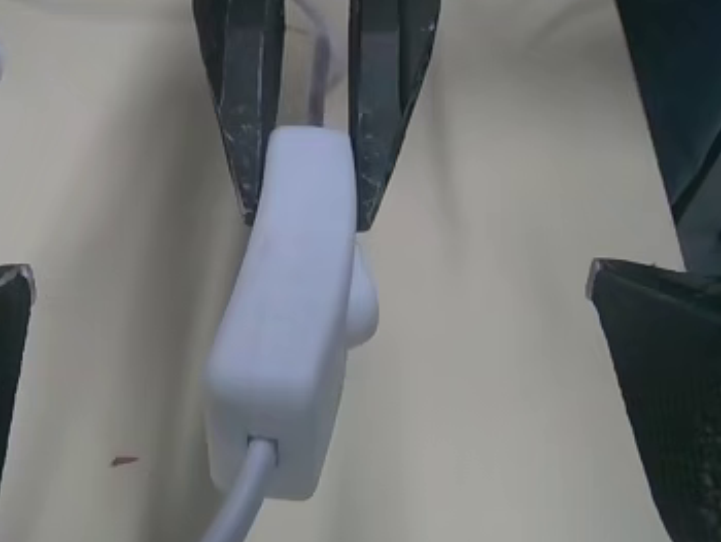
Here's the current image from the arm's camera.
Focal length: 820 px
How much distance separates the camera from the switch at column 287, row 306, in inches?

4.1in

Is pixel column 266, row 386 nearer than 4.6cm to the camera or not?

No

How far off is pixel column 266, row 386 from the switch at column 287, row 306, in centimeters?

1.2cm

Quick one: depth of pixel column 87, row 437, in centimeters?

21.5cm

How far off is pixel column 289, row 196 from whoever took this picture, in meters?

0.118m

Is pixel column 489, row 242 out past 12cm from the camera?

Yes

